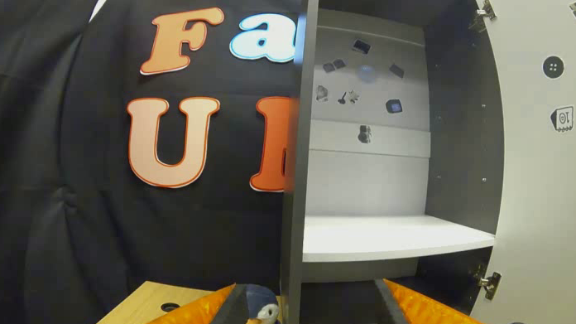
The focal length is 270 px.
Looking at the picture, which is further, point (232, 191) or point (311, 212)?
point (232, 191)

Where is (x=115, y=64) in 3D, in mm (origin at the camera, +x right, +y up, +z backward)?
(-659, 420, -783)

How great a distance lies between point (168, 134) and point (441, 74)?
0.81 meters

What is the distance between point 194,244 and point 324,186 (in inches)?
18.43

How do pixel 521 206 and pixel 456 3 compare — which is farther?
pixel 456 3

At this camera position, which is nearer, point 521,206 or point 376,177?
point 521,206

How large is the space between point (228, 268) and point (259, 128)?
50.7 centimetres

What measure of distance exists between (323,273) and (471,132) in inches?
19.79

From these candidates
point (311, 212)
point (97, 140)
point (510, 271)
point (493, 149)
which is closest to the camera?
point (510, 271)

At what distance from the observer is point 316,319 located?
0.42 m

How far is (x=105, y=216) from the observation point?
2.522ft

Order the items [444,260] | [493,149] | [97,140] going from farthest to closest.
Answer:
[97,140] > [444,260] > [493,149]

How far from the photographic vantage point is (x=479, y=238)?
344 millimetres

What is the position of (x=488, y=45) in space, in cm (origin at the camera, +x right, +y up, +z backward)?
(38.9, 26.8, -36.1)

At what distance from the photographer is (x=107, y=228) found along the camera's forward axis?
0.77m

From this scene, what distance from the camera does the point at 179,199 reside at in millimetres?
762

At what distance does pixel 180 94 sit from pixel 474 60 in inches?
32.46

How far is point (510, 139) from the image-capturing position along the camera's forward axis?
327mm

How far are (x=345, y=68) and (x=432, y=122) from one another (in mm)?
280

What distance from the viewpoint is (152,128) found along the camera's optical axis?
30.10 inches

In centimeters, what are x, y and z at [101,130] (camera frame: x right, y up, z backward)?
(-67.1, 13.1, -77.2)

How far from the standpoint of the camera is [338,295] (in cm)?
52.0

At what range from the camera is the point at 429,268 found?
520 mm
